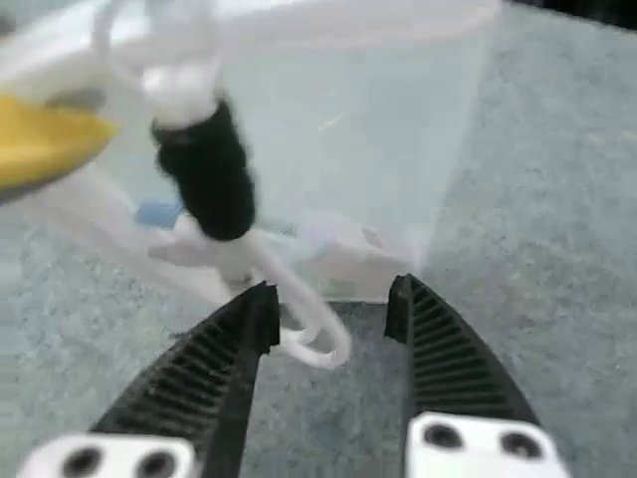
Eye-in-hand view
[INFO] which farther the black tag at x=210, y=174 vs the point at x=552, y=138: The point at x=552, y=138.
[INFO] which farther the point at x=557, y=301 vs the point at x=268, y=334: The point at x=557, y=301.
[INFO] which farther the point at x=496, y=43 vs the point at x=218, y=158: The point at x=496, y=43.
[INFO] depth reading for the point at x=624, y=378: 239 millimetres.
